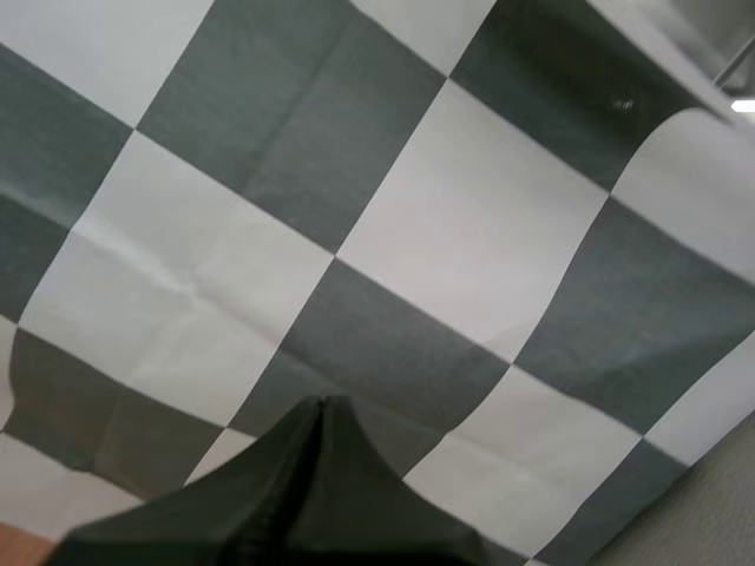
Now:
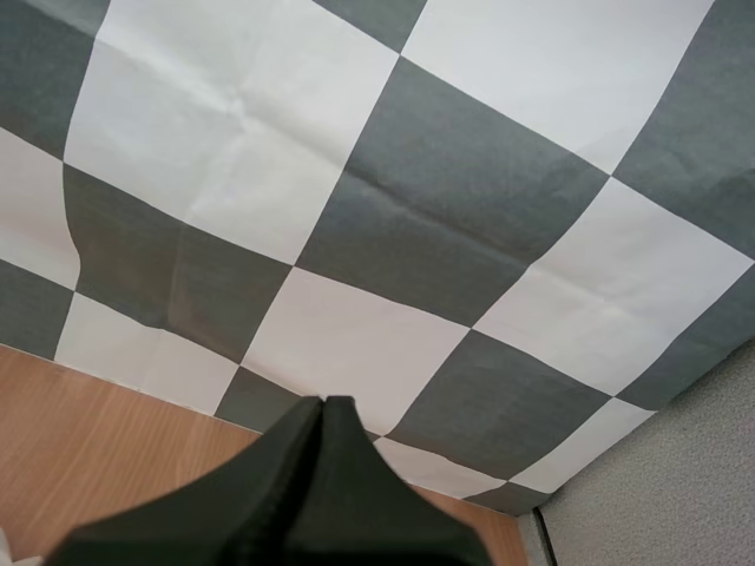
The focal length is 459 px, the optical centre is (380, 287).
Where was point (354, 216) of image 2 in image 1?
[286, 387]
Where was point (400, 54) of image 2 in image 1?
[335, 256]
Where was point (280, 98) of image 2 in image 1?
[227, 285]
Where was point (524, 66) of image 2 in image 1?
[437, 273]
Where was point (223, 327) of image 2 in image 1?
[151, 477]
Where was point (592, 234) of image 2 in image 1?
[499, 410]
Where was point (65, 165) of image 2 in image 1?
[18, 329]
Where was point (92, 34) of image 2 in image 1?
[68, 227]
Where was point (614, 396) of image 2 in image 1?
[531, 558]
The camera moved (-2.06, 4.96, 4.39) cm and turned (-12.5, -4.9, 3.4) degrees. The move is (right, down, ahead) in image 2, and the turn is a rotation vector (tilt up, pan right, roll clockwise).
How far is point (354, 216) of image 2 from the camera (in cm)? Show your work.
Same point in image 1: (286, 387)
Lens distortion: small
Corrected for the turn = (286, 387) rotated by (12.5, 4.9, -3.4) degrees = (331, 289)
Disparity in y = 289 - 216 = 73 px
Pixels from centre = 289 - 287 = 2 px
Depth = (focal length * move down - pixels from centre * move ahead) / disparity = (459 * 4.96 - 2 * 4.39) / 73 = (2276.64 - 8.78) / 73 = 2267.86 / 73 = 31.1 cm
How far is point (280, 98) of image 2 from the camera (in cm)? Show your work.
Same point in image 1: (227, 285)
Lens distortion: small
Corrected for the turn = (227, 285) rotated by (12.5, 4.9, -3.4) degrees = (264, 192)
Disparity in y = 192 - 98 = 94 px
Pixels from centre = 192 - 287 = -95 px
Depth = (focal length * move down - pixels from centre * move ahead) / disparity = (459 * 4.96 - (-95) * 4.39) / 94 = (2276.64 - (-417.05)) / 94 = 2693.69 / 94 = 28.7 cm
